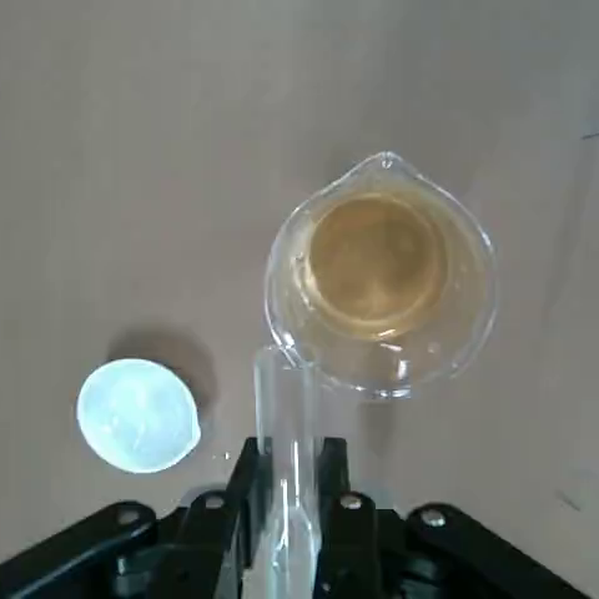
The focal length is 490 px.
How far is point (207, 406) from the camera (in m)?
0.283
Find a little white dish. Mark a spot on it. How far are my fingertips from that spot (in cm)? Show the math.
Where the fingertips would meet: at (297, 463), depth ≈ 15.6 cm
Little white dish: at (136, 416), depth ≈ 26.5 cm
Ahead = object depth - fingertip depth = 26.5 - 15.6 = 10.9 cm
Right of the fingertips ≈ -9.4 cm
Down from the fingertips ≈ 1.0 cm
Total distance = sqrt(ahead^2 + right^2 + down^2) = sqrt(10.9^2 + (-9.4)^2 + 1.0^2) = 14.4 cm
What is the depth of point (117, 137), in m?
0.249
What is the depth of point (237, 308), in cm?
26.7
